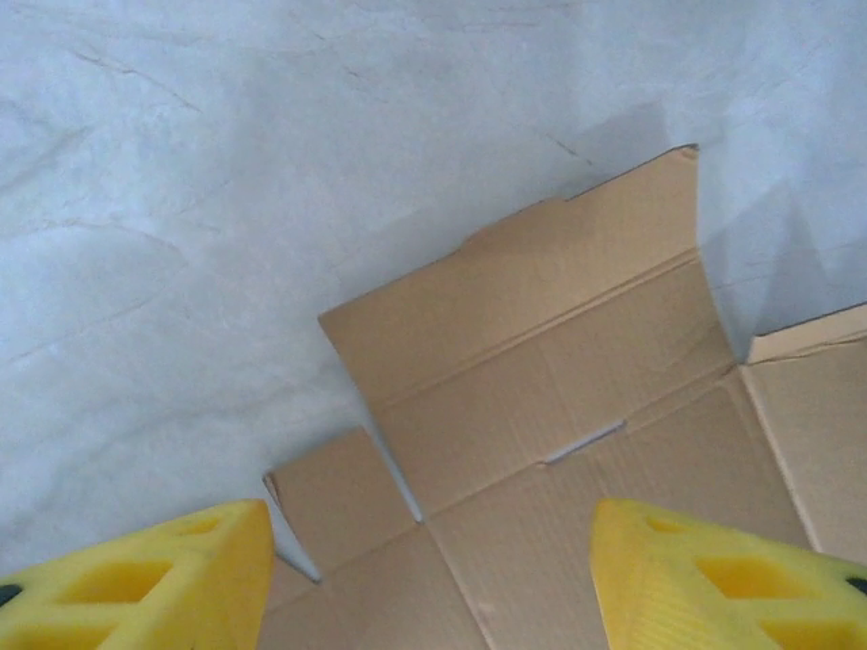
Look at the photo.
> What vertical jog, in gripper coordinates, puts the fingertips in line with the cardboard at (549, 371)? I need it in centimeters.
For the arm to point straight at the cardboard at (549, 371), its up/down shift in the gripper's own frame is 4.3 cm down.
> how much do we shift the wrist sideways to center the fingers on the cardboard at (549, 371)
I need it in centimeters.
5.1 cm right to line up with the cardboard at (549, 371).
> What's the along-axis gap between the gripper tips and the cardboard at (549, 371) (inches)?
Estimated 4.9 in.
